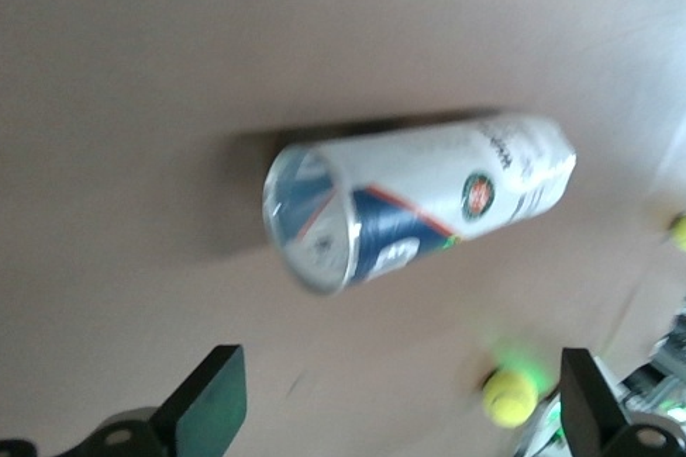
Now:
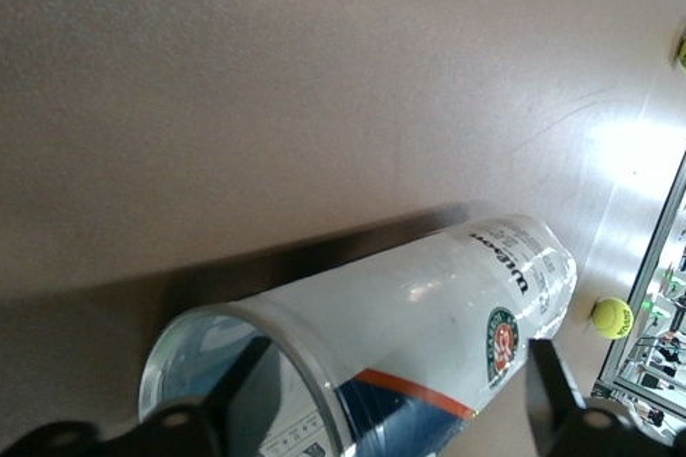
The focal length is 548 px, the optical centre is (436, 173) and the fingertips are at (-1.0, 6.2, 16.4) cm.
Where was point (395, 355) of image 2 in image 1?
[391, 181]
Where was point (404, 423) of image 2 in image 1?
[391, 219]
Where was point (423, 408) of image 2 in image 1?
[405, 214]
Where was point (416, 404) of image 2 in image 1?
[400, 211]
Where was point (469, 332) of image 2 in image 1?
[450, 181]
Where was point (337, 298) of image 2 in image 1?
[371, 150]
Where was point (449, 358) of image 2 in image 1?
[429, 192]
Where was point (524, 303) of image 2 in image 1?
[504, 175]
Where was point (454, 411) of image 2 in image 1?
[428, 224]
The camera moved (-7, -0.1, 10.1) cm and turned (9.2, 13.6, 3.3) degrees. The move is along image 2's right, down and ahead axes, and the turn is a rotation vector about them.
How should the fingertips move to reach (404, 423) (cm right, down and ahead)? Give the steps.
Match in image 1: (391, 219)
Lens distortion: small
Without the rotation = (391, 219) rotated by (-9.2, -13.6, -3.3) degrees = (257, 321)
Shift in x = 257 - 404 = -147 px
Pixels from centre = 257 - 436 = -179 px
Depth = (focal length * move right - pixels from centre * move ahead) / shift = (548 * (-7) - (-179) * 10.1) / (-147) = (-3836 - (-1807.9)) / (-147) = -2028.1 / (-147) = 13.8 cm
Right of the camera = (x - centre x) * depth / focal length = (404 - 436) * 13.8 / 548 = -0.8 cm
Down from the camera = (y - centre y) * depth / focal length = (423 - 173) * 13.8 / 548 = 6.3 cm
From the fingertips = (right, down, depth) - fingertips = (-0.8, 6.3, 13.8) - (-1.0, 6.2, 16.4) = (0.2, 0.1, -2.6) cm
Would the fingertips close on that exact spot? maybe
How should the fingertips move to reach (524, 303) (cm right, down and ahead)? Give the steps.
Match in image 1: (504, 175)
Lens distortion: small
Without the rotation = (504, 175) rotated by (-9.2, -13.6, -3.3) degrees = (376, 264)
Shift in x = 376 - 524 = -148 px
Pixels from centre = 376 - 436 = -60 px
Depth = (focal length * move right - pixels from centre * move ahead) / shift = (548 * (-7) - (-60) * 10.1) / (-148) = (-3836 - (-606)) / (-148) = -3230 / (-148) = 21.8 cm
Right of the camera = (x - centre x) * depth / focal length = (524 - 436) * 21.8 / 548 = 3.5 cm
Down from the camera = (y - centre y) * depth / focal length = (303 - 173) * 21.8 / 548 = 5.2 cm
From the fingertips = (right, down, depth) - fingertips = (3.5, 5.2, 21.8) - (-1.0, 6.2, 16.4) = (4.5, -1.0, 5.4) cm
Would the fingertips close on that exact spot? no
